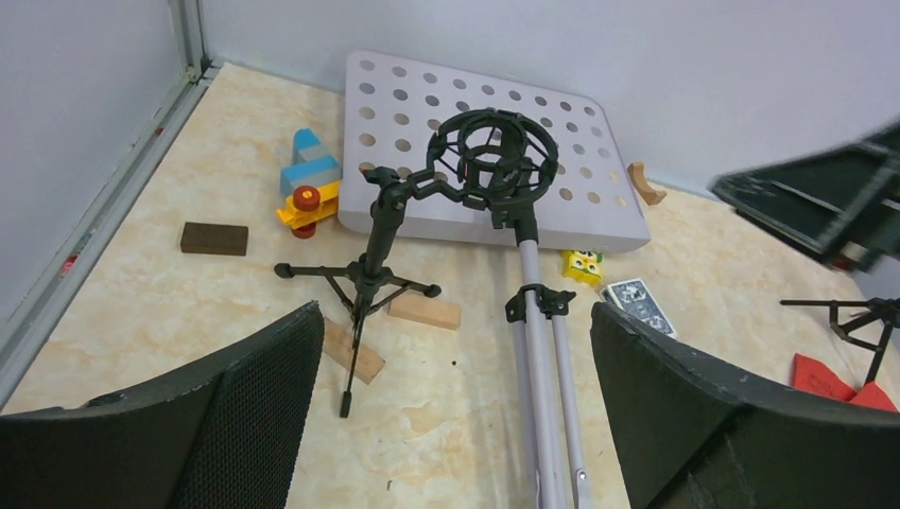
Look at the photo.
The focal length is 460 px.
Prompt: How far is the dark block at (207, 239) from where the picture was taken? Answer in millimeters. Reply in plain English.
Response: I'd say 458 millimeters.

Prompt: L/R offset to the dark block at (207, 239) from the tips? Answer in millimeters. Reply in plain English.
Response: It's 252 millimeters to the left.

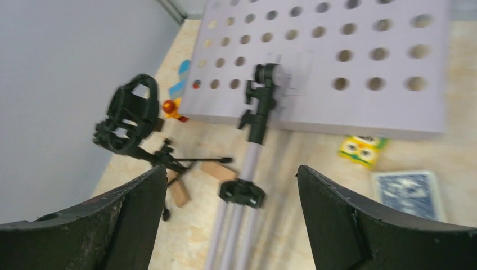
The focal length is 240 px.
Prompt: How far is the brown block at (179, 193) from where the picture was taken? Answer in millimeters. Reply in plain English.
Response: I'd say 460 millimeters.

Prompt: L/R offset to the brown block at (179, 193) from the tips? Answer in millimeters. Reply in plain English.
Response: It's 107 millimeters to the left.

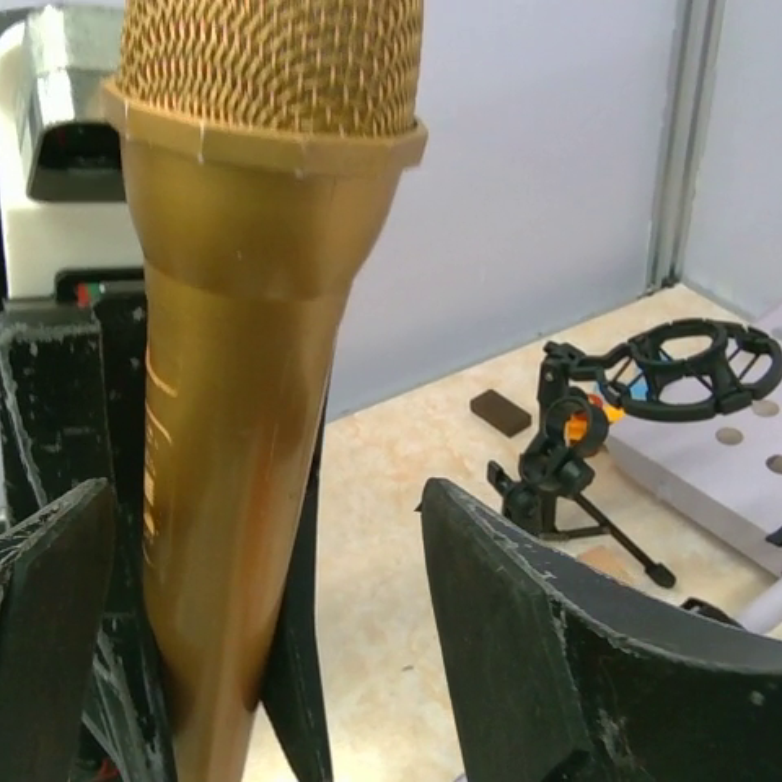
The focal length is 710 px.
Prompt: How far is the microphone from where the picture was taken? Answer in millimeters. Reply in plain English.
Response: I'd say 87 millimeters.

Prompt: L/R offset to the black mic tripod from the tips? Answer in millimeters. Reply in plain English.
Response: It's 278 millimeters to the right.

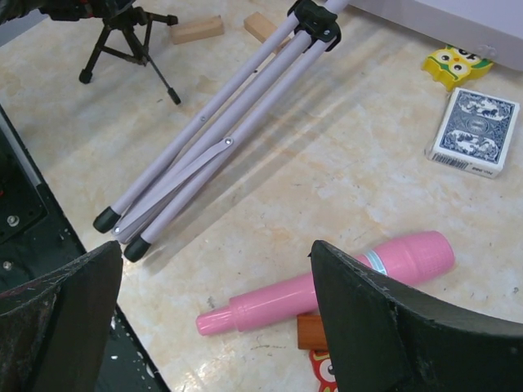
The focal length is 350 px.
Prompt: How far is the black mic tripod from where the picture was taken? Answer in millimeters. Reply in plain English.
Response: I'd say 404 millimeters.

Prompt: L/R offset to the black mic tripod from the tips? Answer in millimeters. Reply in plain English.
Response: It's 99 millimeters to the left.

